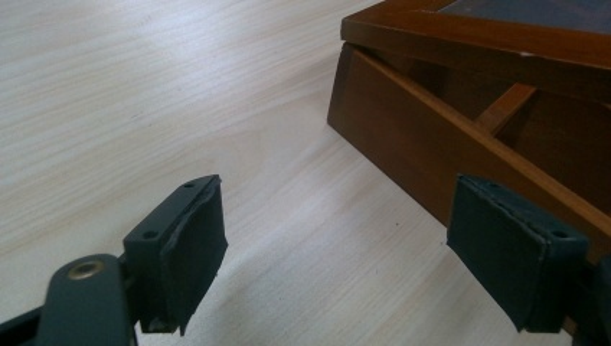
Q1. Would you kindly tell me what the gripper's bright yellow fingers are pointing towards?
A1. The gripper's fingers are actually black or very dark, not bright yellow, and they point towards a pale wood-grain surface.

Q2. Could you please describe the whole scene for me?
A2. Two dark gripper fingers reach in from the lower left and lower right over a pale surface with a wood-grain pattern. On the right is a reddish-brown wooden box with a divider inside and a framed lid that has a dark panel. The rest of the surface in view is mostly empty.

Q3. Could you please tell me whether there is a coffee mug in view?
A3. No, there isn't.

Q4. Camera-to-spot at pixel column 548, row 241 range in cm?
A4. 6.2

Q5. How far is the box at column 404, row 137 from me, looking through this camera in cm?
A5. 14.1

